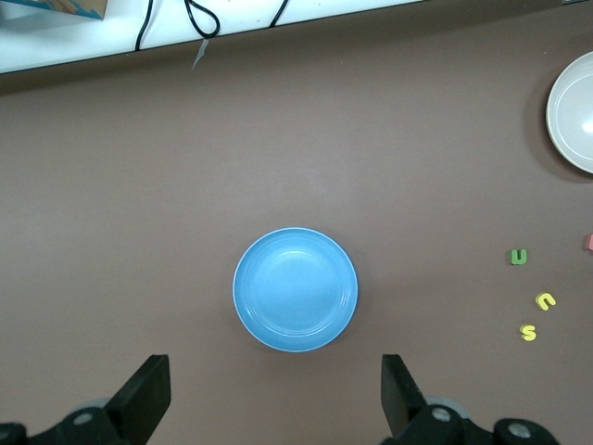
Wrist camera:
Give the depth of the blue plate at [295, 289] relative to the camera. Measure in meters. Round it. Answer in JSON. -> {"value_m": 0.58}
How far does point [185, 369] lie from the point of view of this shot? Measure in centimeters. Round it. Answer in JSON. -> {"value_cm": 60}
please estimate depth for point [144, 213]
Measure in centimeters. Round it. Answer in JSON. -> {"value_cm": 60}
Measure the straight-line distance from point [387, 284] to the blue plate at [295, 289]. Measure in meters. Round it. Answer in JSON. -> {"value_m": 0.15}
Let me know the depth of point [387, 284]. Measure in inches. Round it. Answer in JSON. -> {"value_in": 23}
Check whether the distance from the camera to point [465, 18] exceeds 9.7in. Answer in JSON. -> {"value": true}
